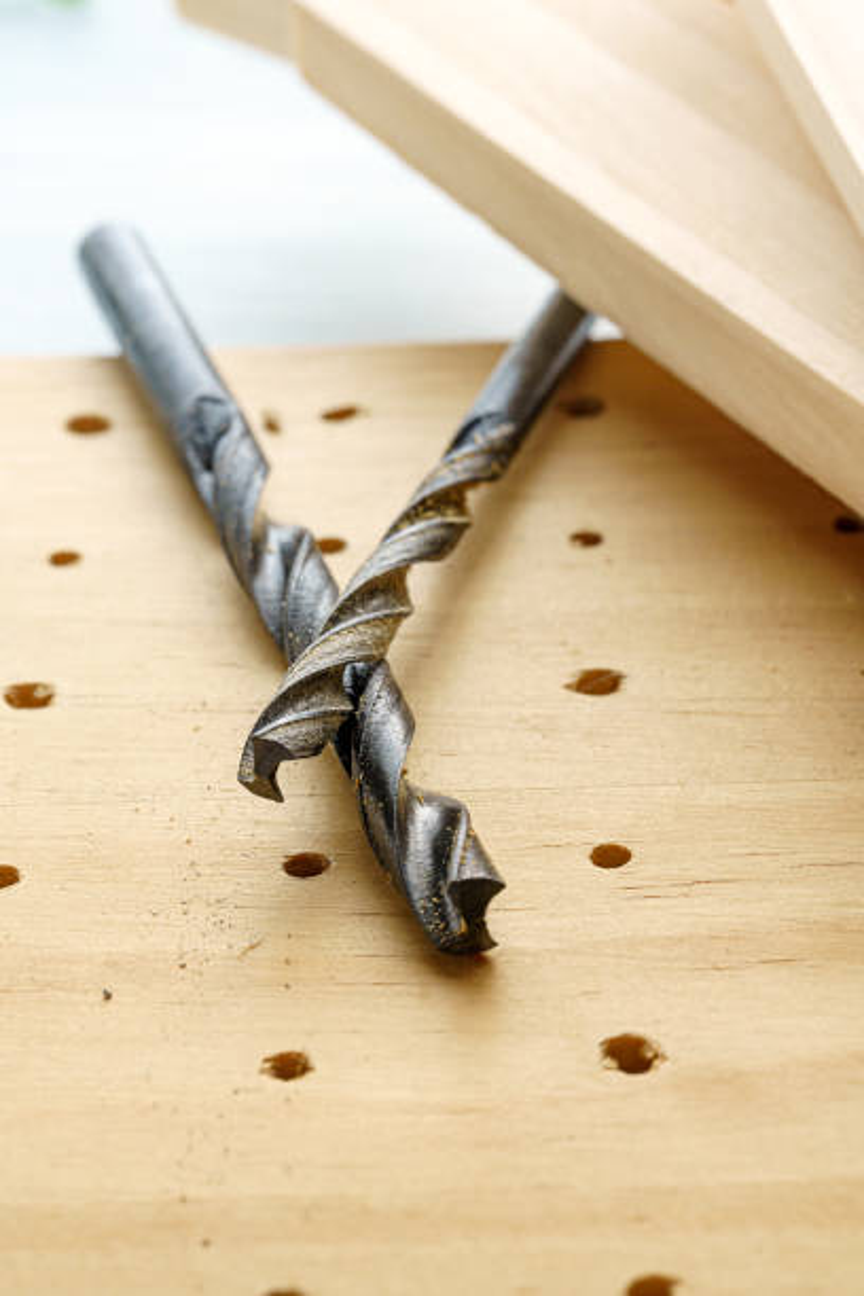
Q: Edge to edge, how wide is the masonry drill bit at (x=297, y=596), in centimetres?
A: To grasp the masonry drill bit at (x=297, y=596), the gripper must open about 1.0 centimetres.
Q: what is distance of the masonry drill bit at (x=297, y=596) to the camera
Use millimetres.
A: The z-distance from the camera to the masonry drill bit at (x=297, y=596) is 309 millimetres.
